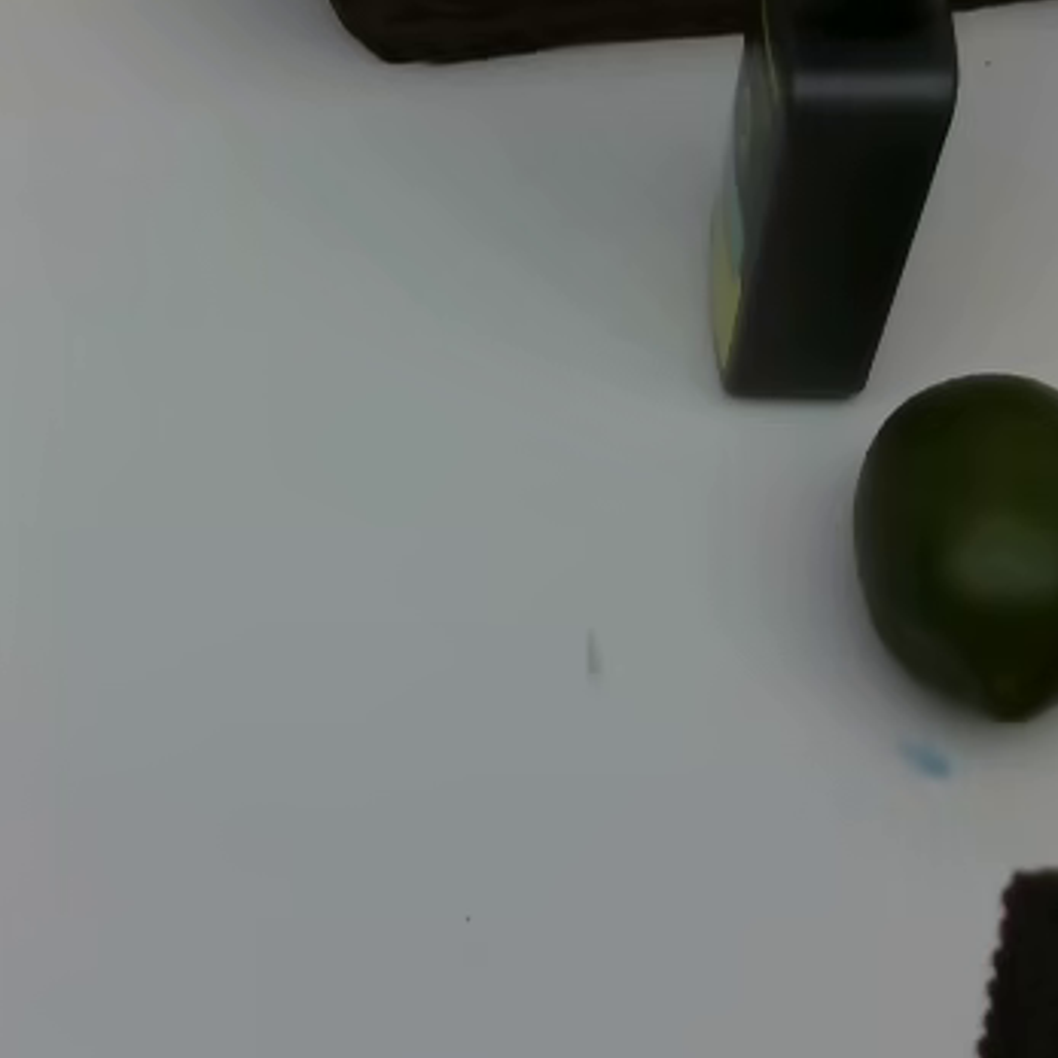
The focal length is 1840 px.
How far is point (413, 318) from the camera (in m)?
0.466
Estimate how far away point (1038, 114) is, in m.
0.498
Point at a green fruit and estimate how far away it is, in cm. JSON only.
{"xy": [1001, 516], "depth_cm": 37.0}
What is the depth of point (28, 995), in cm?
36.9
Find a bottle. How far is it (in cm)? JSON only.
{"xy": [846, 105], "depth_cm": 36.8}
